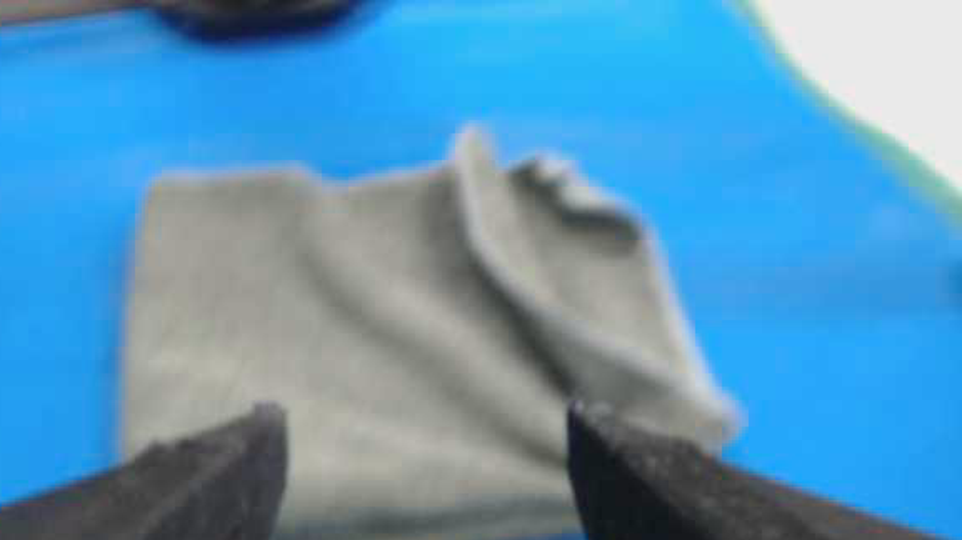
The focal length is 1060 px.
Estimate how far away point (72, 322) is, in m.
0.493
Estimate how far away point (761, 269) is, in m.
0.495
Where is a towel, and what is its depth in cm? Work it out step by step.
Location: (395, 334)
Edges: (122, 394), (680, 308)
Span in pixels = √((680 - 122)² + (394 - 308)²) = 565 px
Actual span ≈ 24.2 cm
Depth = focal length × actual span / span in pixels = 1060 × 24.2 / 565 = 45.4 cm
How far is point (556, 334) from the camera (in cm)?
42.8
